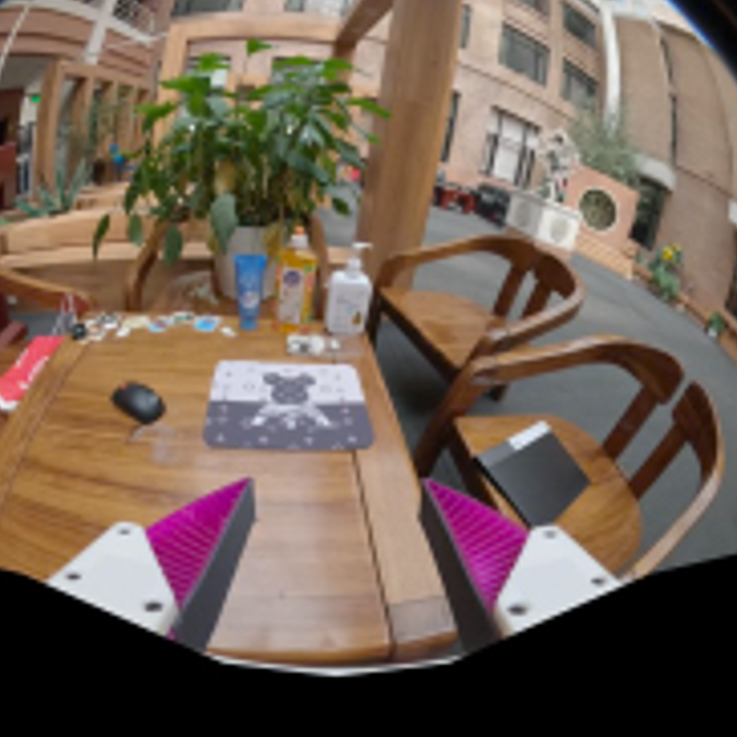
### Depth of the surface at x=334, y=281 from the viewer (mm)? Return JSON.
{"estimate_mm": 691}

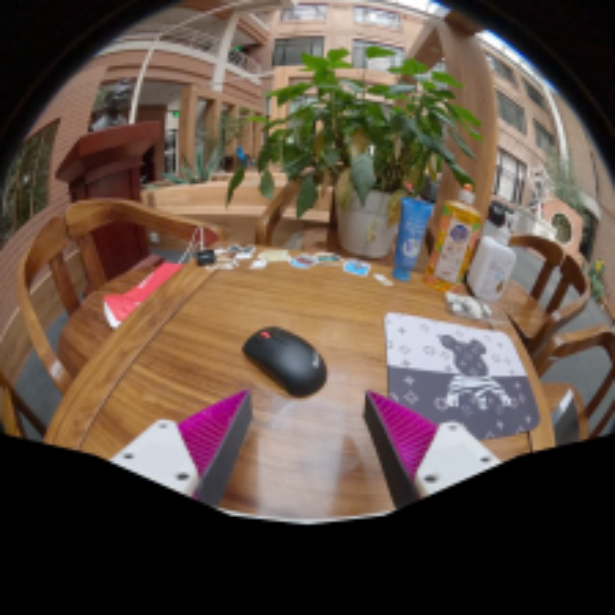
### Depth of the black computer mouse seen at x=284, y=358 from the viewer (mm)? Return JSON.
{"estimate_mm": 239}

